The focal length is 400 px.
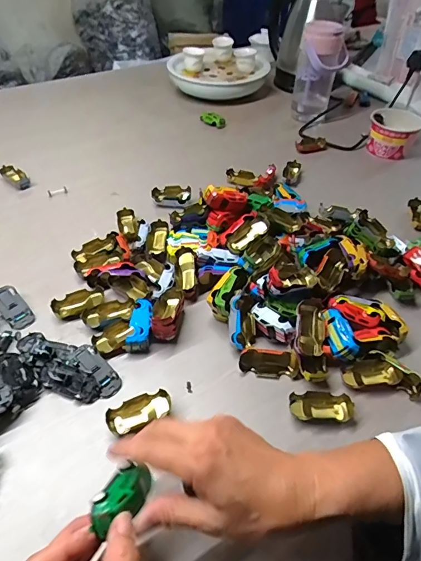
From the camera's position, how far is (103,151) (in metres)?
0.82

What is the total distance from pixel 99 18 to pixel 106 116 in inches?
57.89

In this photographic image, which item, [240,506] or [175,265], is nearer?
[240,506]

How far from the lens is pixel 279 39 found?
3.285ft

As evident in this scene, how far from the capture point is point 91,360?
0.44m

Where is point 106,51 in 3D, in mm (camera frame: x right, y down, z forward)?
(-537, -1185, 2049)

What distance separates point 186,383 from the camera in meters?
0.44

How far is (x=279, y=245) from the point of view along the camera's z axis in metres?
0.56

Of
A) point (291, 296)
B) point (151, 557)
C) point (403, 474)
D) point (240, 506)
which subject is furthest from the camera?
point (291, 296)

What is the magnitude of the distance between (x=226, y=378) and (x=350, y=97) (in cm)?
79.8

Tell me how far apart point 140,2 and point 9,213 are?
1.94m

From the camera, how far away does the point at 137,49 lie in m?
2.09

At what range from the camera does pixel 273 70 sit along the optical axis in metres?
1.02

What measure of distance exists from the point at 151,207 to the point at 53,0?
2.03m

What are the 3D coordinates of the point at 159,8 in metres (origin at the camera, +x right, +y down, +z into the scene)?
(-0.277, -1.480, 2.151)

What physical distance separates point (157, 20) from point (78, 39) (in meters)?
0.44

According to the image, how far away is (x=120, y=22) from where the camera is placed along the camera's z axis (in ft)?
6.59

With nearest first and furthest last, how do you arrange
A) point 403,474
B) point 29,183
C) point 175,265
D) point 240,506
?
point 240,506
point 403,474
point 175,265
point 29,183

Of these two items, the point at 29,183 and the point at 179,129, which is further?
the point at 179,129

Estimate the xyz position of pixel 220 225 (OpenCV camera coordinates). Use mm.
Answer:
(15, -81, 576)

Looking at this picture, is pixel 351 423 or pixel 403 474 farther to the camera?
pixel 351 423

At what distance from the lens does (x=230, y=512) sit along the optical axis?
26.3 cm

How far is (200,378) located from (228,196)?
0.876ft
